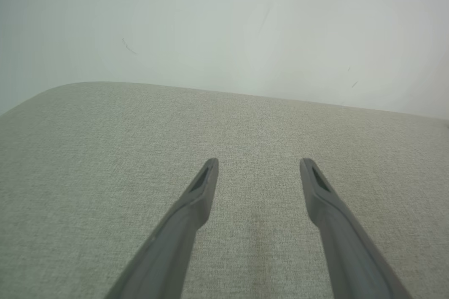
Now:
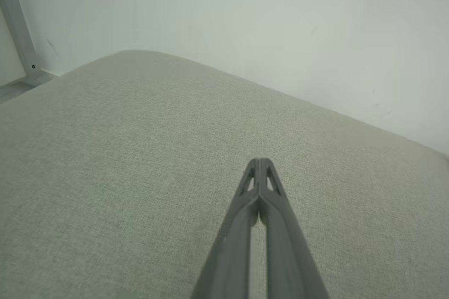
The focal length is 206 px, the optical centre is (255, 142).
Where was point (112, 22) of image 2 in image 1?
[38, 60]
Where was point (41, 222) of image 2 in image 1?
out of view
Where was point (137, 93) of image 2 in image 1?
[40, 148]
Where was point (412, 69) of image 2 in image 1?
[385, 34]
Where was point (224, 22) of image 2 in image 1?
[162, 30]
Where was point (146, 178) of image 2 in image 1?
[34, 291]
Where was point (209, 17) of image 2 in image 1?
[143, 28]
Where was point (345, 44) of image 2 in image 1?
[306, 23]
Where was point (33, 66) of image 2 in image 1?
out of view
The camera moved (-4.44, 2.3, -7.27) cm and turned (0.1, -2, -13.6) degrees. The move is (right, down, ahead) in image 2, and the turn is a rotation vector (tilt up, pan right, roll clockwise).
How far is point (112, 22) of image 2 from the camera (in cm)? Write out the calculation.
Same point in image 1: (38, 60)
Lens distortion: too large to triangulate
Depth by eye ≈ 54.7 cm
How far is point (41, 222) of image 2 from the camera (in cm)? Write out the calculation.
Same point in image 1: out of view, so can't triangulate
Depth by eye ≈ 14.3 cm
